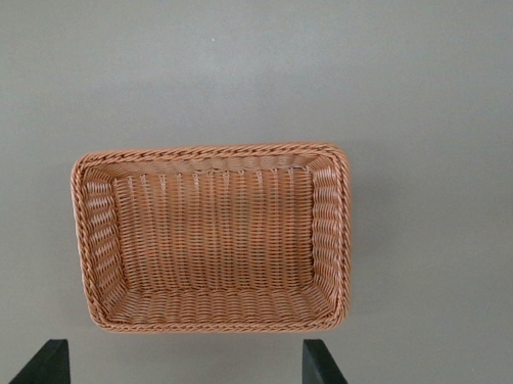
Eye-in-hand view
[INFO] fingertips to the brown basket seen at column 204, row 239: 39 cm
